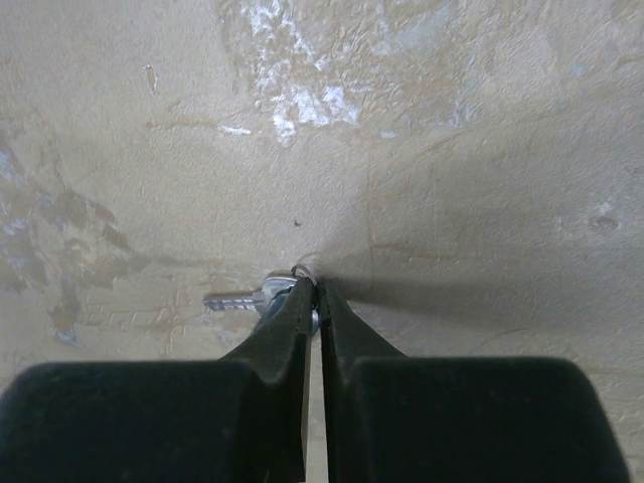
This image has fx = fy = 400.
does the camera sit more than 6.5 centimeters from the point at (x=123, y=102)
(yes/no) yes
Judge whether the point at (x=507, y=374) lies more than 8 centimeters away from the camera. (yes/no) no
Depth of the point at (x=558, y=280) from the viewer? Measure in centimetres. 12.1
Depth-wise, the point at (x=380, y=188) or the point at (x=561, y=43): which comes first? point at (x=561, y=43)
